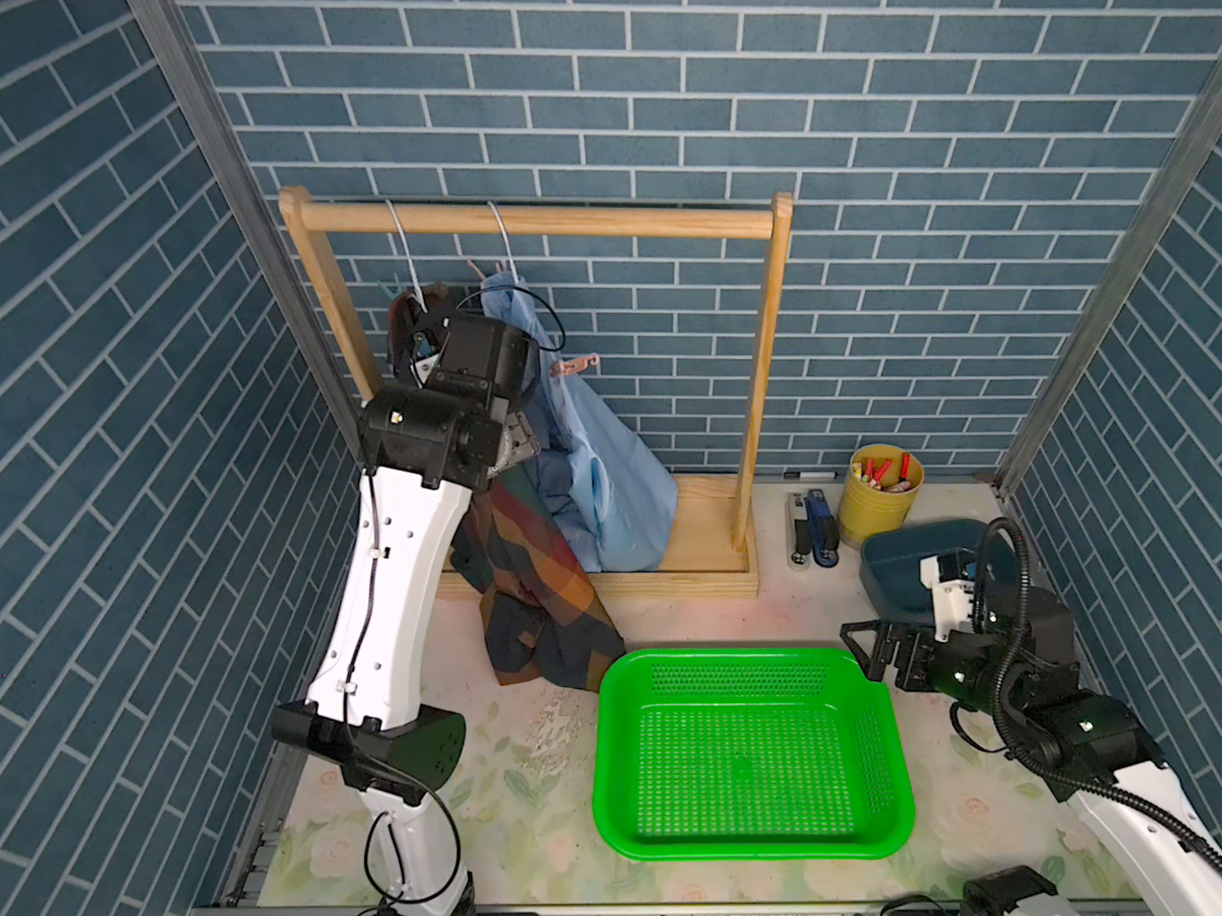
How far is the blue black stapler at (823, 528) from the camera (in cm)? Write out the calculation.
True size ≈ 14.9 cm
Edge pixels: (817, 488), (829, 569)
Size in the image = √((829 − 817)² + (569 − 488)²) = 82 px
Focal length ≈ 660 px
Depth = focal length × true size / size in the image = 660 × 14.9 / 82 = 119.9 cm
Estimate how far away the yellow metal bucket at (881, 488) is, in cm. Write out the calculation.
True size ≈ 16.2 cm
Edge pixels: (872, 535), (890, 441)
Size in the image = √((890 − 872)² + (535 − 441)²) = 96 px
Depth = focal length × true size / size in the image = 660 × 16.2 / 96 = 111.4 cm
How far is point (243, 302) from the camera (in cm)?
88.0
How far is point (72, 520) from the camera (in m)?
0.62
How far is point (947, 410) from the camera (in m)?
1.15
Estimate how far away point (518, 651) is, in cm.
92.0
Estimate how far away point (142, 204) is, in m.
0.71
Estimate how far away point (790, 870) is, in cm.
81.3
